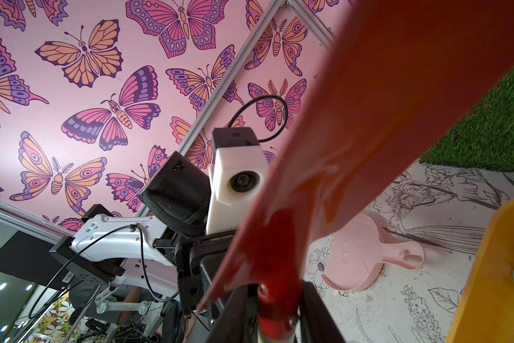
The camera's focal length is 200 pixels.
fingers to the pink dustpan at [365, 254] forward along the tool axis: 22.1 cm
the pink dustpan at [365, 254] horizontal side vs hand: right
